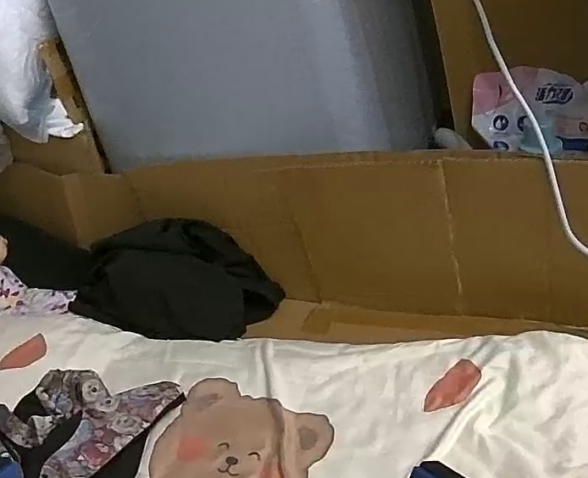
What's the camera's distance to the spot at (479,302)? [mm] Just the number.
771
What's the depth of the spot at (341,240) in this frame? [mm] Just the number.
829
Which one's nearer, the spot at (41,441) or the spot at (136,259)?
spot at (41,441)
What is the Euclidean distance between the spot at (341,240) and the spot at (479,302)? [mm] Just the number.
198
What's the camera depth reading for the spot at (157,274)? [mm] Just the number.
876
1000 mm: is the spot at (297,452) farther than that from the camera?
nope
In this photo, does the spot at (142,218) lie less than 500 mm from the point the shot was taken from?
nope
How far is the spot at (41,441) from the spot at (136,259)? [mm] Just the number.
299
